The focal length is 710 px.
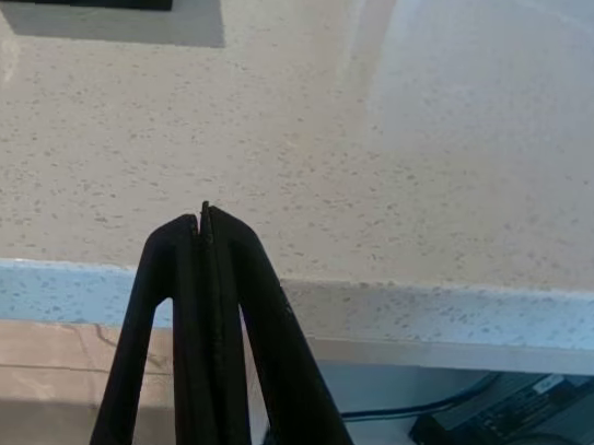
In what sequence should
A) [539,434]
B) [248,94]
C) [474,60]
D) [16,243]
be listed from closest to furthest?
1. [16,243]
2. [248,94]
3. [474,60]
4. [539,434]

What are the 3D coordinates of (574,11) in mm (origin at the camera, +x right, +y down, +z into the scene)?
(198, -155, 581)

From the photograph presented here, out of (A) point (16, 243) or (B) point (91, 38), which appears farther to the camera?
(B) point (91, 38)

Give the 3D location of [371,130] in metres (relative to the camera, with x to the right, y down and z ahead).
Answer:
(0.038, -0.051, 0.414)

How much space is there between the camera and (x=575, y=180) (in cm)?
41.9

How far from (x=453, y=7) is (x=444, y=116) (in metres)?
0.15

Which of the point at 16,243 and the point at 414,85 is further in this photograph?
the point at 414,85

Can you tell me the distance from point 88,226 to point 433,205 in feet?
0.57

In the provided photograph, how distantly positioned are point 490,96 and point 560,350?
164mm

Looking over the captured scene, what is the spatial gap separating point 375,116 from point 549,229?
11.0 cm

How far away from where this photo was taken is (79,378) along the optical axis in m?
1.27

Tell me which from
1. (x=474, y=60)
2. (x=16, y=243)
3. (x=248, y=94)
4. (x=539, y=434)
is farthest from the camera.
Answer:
(x=539, y=434)

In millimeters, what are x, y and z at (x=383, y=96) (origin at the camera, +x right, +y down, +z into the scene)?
(48, -74, 442)

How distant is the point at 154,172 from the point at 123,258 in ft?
0.21

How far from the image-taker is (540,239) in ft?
1.23

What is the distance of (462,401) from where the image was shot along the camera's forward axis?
0.73 meters

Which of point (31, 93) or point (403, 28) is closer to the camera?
point (31, 93)

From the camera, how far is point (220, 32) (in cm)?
46.6

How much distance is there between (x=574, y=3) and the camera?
0.59m

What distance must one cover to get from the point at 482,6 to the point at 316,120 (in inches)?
8.51

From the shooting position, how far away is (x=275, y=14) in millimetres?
496

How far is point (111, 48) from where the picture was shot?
1.415 feet

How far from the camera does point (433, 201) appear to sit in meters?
0.38
